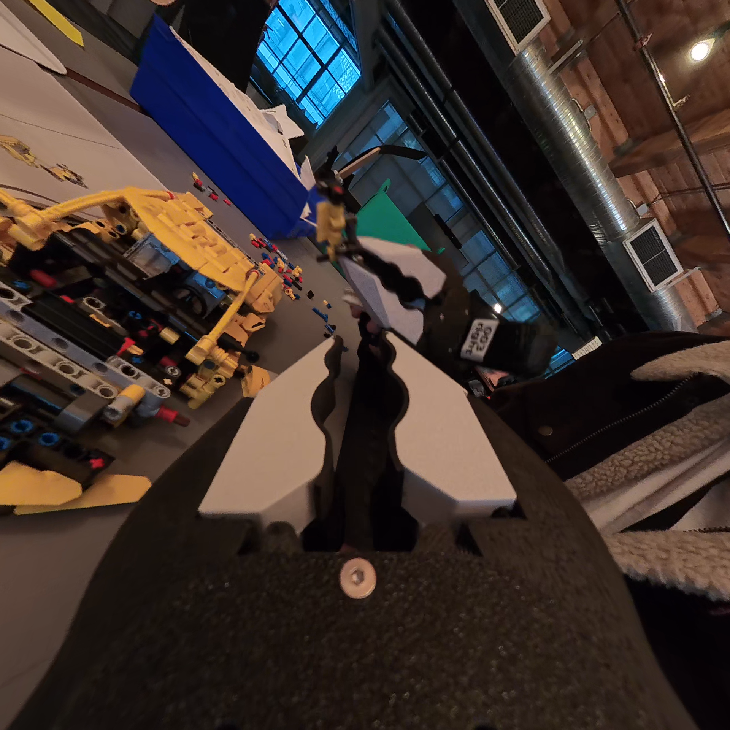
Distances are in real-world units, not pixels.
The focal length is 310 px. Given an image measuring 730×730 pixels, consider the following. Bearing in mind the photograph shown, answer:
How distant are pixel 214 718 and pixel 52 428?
0.120 meters

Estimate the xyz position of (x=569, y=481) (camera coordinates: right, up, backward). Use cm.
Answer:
(20.3, -11.6, -30.4)

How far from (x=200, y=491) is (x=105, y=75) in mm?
620

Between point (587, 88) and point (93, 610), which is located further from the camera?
point (587, 88)

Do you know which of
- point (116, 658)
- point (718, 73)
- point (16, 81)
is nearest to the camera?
point (116, 658)

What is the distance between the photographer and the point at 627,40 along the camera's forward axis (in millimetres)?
2676

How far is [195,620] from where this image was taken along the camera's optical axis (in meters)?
0.045

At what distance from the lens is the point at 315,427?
83 mm

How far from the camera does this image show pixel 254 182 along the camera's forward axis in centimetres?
46.7

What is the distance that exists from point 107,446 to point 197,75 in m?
0.523

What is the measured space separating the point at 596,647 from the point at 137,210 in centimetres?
21.3

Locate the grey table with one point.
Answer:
[59,560]

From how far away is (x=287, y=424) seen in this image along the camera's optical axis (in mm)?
84

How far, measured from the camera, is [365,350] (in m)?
0.433

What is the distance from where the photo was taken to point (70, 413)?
109 millimetres

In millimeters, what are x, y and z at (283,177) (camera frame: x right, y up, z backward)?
(-122, 280, -458)

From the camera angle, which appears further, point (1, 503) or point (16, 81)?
point (16, 81)

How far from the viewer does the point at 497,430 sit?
0.273 ft
